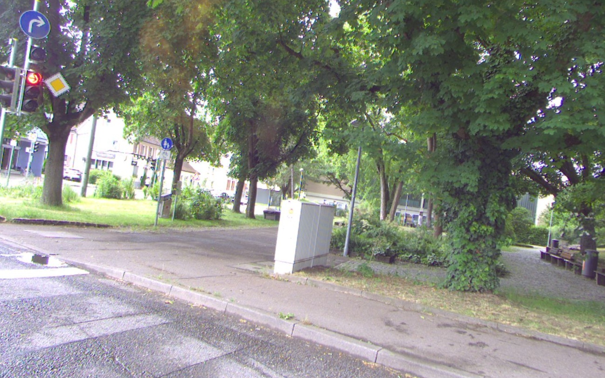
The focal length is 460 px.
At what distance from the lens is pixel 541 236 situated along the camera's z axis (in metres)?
51.5

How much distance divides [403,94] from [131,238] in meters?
7.69

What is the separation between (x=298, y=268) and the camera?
857cm

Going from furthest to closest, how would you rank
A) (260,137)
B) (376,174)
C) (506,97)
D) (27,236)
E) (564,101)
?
(376,174)
(260,137)
(27,236)
(564,101)
(506,97)

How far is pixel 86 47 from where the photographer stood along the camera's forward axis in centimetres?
1450

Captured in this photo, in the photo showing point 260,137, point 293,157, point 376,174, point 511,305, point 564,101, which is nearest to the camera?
point 564,101

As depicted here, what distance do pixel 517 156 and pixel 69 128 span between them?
14.0m

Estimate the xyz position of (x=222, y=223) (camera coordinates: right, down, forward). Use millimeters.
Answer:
(-3575, 1524, 20939)

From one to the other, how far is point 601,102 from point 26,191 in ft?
69.9

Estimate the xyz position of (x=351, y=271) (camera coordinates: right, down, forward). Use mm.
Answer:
(1082, 1740, 9998)

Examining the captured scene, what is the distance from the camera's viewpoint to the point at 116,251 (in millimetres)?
9074

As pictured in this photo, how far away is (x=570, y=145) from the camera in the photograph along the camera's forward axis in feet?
24.9

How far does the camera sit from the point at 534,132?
274 inches

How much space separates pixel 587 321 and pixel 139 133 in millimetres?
24241

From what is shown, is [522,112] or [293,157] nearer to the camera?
[522,112]

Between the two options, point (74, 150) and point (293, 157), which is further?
point (74, 150)

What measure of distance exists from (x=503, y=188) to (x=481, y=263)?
1.39 meters

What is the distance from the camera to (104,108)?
15.5 metres

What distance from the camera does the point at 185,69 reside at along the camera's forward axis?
1281 cm

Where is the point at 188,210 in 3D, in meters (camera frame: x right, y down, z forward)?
(-4.82, 0.88, 19.69)

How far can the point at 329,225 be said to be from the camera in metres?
10.2

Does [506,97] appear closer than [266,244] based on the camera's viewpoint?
Yes

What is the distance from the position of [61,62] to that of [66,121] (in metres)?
2.12
